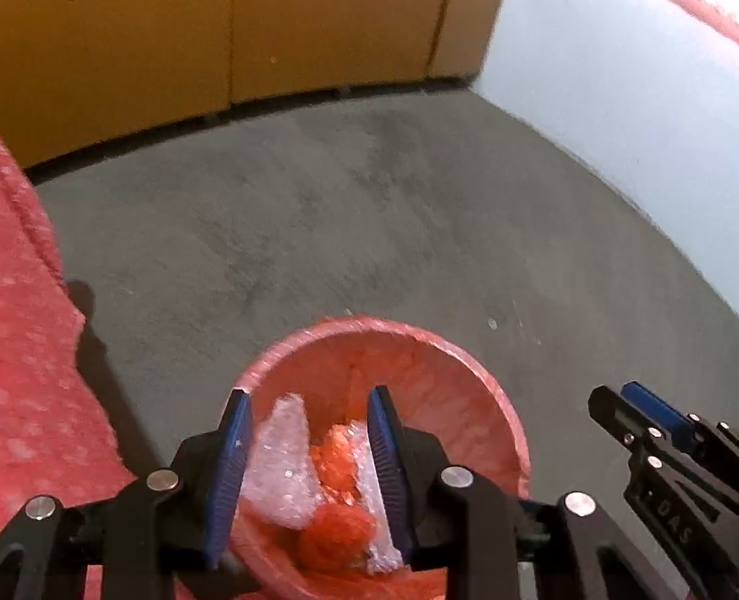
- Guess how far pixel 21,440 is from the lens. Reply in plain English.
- The camera's distance to pixel 21,440 comes out to 128 mm.
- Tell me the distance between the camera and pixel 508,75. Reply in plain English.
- The z-distance from the camera to pixel 508,75 is 1550 mm.
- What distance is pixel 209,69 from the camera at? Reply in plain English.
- Pixel 209,69 appears at a camera distance of 928 mm.
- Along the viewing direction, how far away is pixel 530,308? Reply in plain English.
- Pixel 530,308 has a depth from the camera of 881 mm.
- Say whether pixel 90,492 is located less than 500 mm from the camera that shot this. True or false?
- True
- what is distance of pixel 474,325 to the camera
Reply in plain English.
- Pixel 474,325 has a depth from the camera of 816 mm.
